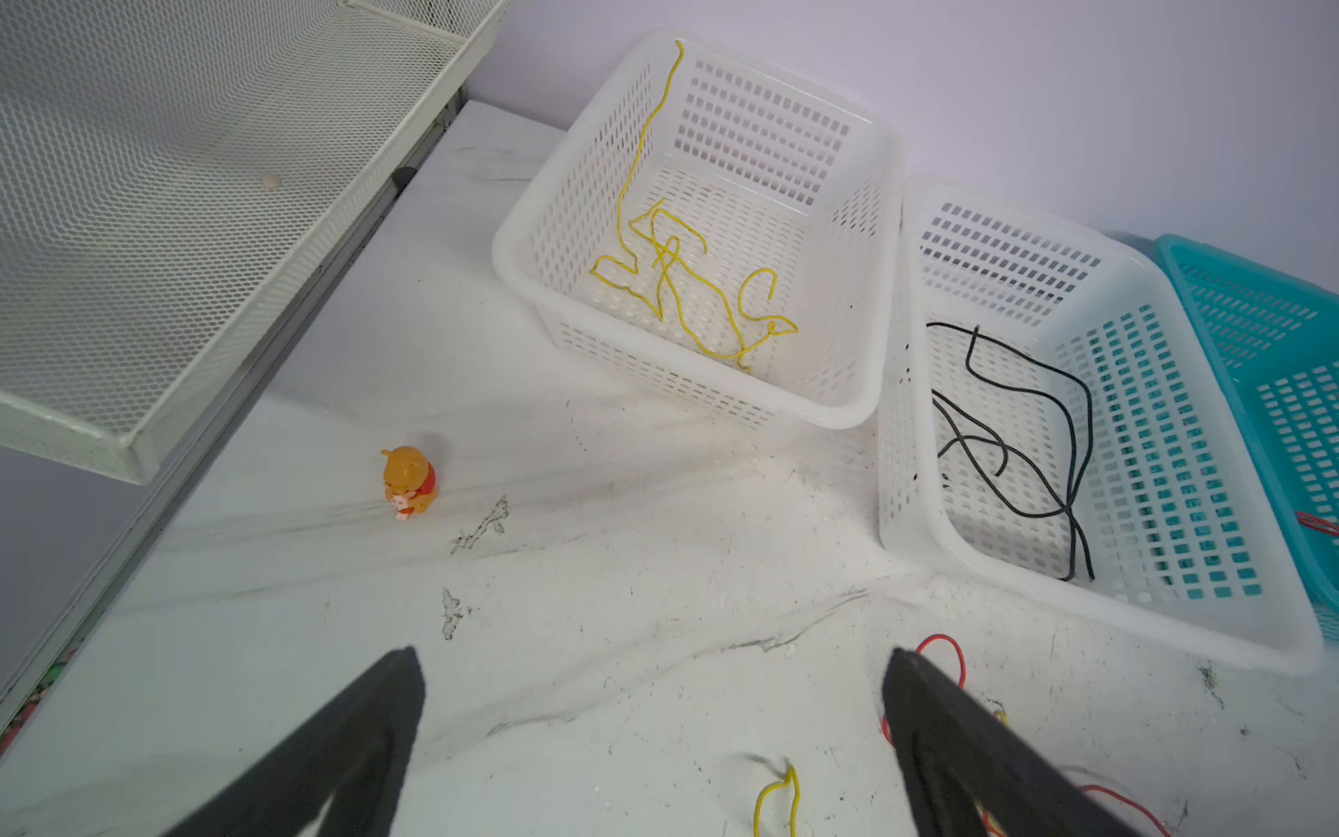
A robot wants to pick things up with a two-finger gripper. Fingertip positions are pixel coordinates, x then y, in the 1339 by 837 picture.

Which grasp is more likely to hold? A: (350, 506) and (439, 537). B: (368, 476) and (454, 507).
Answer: B

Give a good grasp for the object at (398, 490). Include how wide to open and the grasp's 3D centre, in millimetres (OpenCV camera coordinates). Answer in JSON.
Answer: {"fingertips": [[379, 477], [448, 497]], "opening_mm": 46, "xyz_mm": [-159, 46, 309]}

